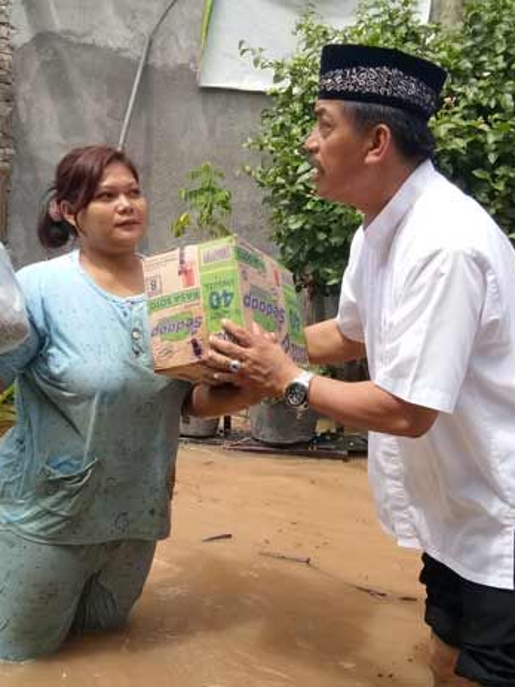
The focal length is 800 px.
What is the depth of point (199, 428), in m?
5.355
